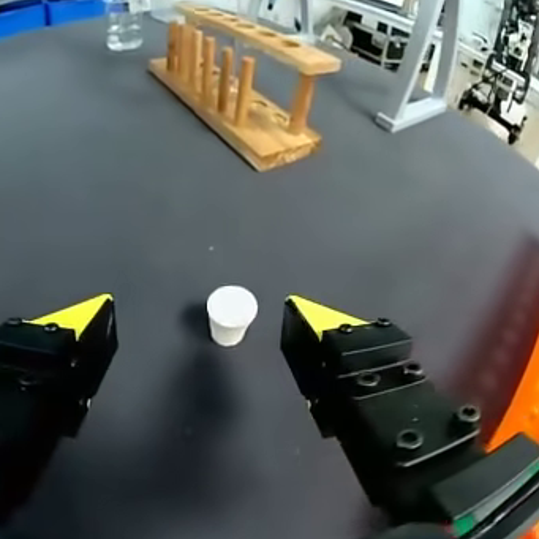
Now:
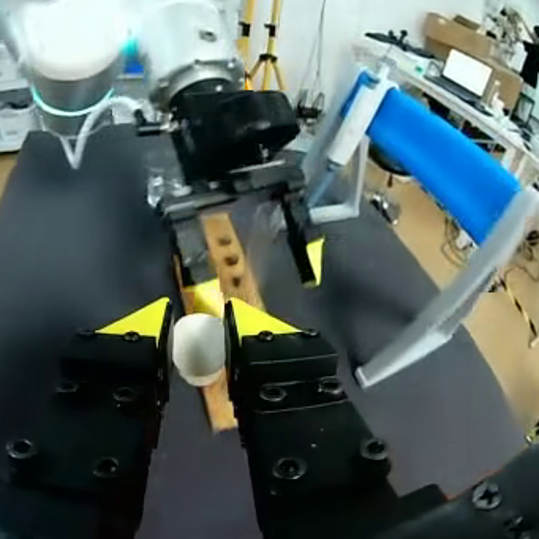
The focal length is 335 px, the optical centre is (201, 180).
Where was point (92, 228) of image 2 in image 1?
[54, 70]
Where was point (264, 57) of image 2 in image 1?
out of view
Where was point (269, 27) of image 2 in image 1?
out of view
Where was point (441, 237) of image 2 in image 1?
hidden
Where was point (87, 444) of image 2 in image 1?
on the gripper
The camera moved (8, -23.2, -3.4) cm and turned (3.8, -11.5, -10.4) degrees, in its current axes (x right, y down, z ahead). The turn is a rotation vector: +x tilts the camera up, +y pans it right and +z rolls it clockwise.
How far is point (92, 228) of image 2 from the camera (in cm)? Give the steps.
Same point in image 1: (54, 70)
Lens distortion: too large to triangulate
Estimated depth ≈ 50.5 cm
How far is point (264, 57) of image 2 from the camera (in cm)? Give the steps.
Same point in image 1: out of view, so can't triangulate
Estimated depth ≈ 200.6 cm
